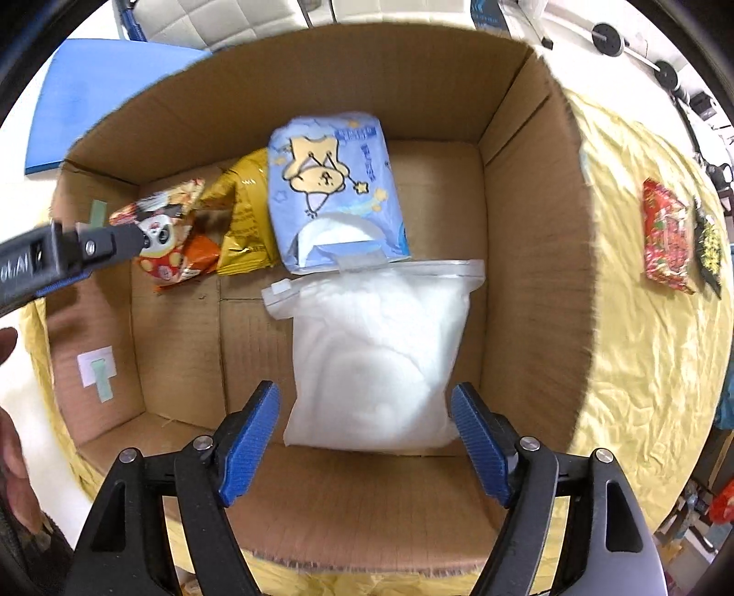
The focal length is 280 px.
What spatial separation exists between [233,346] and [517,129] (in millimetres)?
242

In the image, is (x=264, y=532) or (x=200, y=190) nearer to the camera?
(x=264, y=532)

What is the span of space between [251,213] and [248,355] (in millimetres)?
111

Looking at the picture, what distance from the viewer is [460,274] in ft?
0.473

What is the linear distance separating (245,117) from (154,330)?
201 millimetres

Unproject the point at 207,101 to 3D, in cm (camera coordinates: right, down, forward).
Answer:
(-9.5, -12.7, 11.4)

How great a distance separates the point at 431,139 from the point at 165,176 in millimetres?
236

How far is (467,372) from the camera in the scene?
18.7 cm

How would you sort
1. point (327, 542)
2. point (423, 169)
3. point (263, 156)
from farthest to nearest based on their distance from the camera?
point (423, 169) → point (263, 156) → point (327, 542)

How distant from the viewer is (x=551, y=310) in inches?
4.15

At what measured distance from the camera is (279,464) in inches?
7.24

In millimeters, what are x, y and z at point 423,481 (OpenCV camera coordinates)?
(40, 116, 167)

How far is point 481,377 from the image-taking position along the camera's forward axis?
0.185 meters

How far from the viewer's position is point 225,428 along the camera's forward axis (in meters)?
0.079

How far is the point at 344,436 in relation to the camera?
144mm

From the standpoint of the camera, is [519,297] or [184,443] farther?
[184,443]

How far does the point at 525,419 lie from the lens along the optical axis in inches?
4.74
